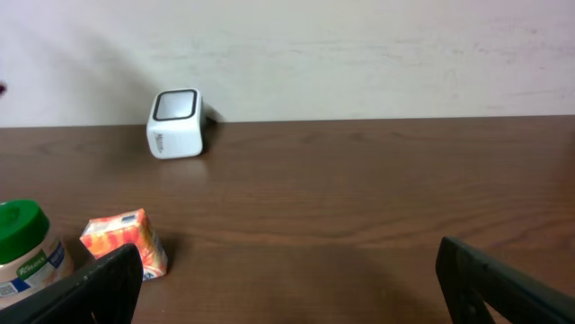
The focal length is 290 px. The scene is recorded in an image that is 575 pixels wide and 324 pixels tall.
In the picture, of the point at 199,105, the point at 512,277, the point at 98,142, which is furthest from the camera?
the point at 98,142

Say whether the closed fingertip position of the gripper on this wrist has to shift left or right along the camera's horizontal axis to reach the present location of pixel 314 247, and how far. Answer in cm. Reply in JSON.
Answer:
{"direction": "right", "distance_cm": 3.3}

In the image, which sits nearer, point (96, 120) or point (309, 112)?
point (309, 112)

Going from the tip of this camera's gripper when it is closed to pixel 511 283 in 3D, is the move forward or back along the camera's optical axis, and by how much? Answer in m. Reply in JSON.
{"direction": "back", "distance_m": 0.027}

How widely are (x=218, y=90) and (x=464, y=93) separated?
0.49 meters

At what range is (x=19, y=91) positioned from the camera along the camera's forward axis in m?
0.63

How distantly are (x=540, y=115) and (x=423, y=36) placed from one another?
0.30 meters

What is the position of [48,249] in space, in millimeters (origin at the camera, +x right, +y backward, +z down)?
(-222, -270, 83)

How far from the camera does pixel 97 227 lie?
10.18 inches

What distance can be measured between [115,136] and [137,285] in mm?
599

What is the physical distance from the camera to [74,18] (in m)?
0.55

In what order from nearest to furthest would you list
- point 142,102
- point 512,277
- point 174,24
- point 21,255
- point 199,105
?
1. point 512,277
2. point 21,255
3. point 199,105
4. point 174,24
5. point 142,102

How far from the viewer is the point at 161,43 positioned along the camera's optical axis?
55.7cm

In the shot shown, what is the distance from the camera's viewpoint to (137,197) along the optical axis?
0.41 m

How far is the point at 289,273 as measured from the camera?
0.956 ft

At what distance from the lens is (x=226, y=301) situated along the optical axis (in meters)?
0.27

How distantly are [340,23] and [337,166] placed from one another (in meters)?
0.26

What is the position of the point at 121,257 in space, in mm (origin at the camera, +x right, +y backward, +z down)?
(-46, -82, 27)

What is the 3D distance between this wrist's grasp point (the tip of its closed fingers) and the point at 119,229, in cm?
21.7

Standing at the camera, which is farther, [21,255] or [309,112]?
[309,112]

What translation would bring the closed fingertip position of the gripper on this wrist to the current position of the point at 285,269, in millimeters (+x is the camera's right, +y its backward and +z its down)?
(1, -200, 75)

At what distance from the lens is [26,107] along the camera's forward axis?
0.65 m

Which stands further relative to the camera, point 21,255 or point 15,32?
point 15,32

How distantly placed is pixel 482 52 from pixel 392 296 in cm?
49.8

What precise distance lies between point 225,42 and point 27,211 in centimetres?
40.8

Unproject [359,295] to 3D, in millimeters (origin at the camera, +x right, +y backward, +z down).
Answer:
(69, -266, 124)

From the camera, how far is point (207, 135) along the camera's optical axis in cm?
57.9
